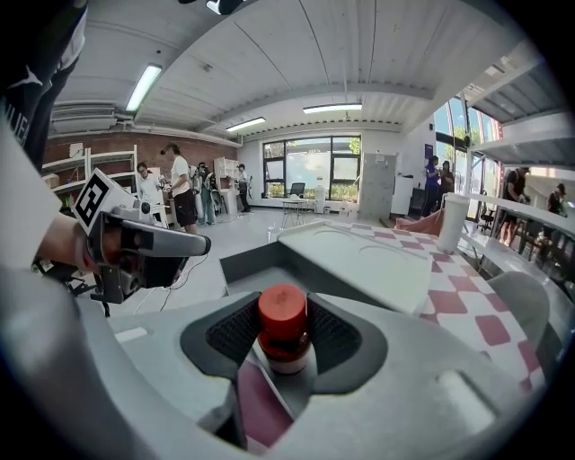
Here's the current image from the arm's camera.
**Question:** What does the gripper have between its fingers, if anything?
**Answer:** A small container with a lid

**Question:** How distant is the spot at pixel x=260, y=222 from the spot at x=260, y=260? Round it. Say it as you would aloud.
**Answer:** three hundred thirty centimetres

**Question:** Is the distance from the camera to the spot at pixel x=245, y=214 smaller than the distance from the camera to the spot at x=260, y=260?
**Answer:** no

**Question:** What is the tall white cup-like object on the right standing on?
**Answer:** It is standing on the table with the checked cloth.

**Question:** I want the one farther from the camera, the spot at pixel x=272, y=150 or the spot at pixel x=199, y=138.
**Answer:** the spot at pixel x=272, y=150

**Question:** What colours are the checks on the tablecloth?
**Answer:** The checks are a dusky pinkish red and white.

